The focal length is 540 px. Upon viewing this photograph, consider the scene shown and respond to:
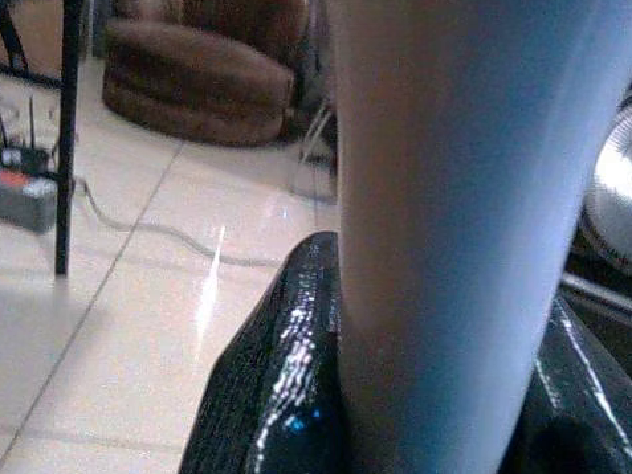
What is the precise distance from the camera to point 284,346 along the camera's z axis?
6.2cm

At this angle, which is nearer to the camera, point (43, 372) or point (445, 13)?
point (445, 13)

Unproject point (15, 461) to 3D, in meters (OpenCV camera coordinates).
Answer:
(-0.444, 0.332, 0.854)

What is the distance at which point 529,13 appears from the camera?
43 mm

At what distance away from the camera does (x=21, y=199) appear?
1.232 metres

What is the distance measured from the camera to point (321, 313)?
66mm

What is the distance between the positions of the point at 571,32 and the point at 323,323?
0.041 meters

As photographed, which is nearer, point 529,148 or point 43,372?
point 529,148

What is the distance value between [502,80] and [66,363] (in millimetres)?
1078

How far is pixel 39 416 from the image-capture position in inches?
35.87

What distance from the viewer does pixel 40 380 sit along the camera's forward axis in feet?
3.149

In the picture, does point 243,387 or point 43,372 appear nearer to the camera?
point 243,387

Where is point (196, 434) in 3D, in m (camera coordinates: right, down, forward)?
(-0.013, 0.021, 0.060)

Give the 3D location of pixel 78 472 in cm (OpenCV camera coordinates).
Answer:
(-35.6, 35.3, 86.0)

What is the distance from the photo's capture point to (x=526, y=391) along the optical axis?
59mm

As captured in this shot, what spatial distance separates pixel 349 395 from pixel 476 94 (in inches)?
1.37

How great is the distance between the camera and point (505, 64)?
0.150 feet

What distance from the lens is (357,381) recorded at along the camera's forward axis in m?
0.059

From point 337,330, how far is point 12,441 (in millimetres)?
980

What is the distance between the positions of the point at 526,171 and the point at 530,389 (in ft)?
0.082
